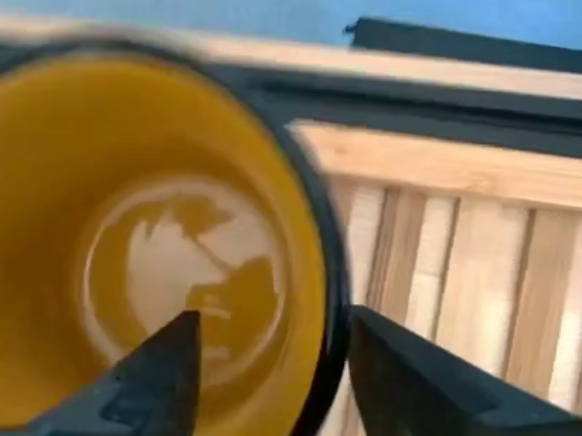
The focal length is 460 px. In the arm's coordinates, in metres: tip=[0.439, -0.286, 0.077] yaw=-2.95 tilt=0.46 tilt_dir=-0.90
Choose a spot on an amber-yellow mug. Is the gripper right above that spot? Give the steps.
Amber-yellow mug: at (91, 268)
Going straight down, the gripper lands at: (294, 314)
Error right in the picture: about -0.073 m
Error up in the picture: about 0.015 m
Picture right, in the arm's axes = (cos(yaw), sin(yaw)) = (cos(-2.95), sin(-2.95)) = (-0.982, -0.190)
Picture up, in the arm's axes = (-sin(yaw), cos(yaw)) = (0.190, -0.982)
Move = error right * picture right + error up * picture up = -0.073 * (-0.982, -0.190) + 0.015 * (0.190, -0.982) = (0.075, -0.001) m
Goal = tip + move = (0.439, -0.286) + (0.075, -0.001) = (0.514, -0.287) m
Length of the move = sqrt(0.075^2 + (-0.001)^2) = 0.075 m
Lined up (within 0.02 m)? 0.075 >= 0.02, so no
